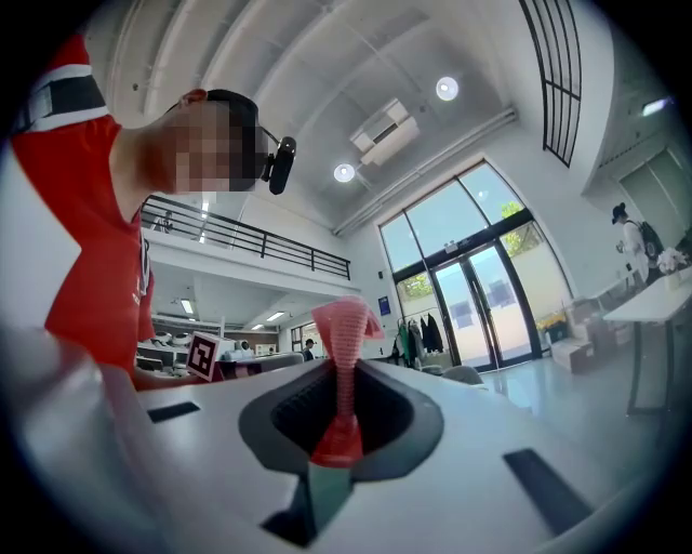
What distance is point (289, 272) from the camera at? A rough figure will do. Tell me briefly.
11 feet or so.
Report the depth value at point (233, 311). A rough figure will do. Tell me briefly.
Estimated at 15 feet.
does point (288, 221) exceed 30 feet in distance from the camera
No
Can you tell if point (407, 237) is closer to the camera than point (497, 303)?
No
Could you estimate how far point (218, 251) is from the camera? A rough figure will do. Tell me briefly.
Roughly 8 feet from the viewpoint.
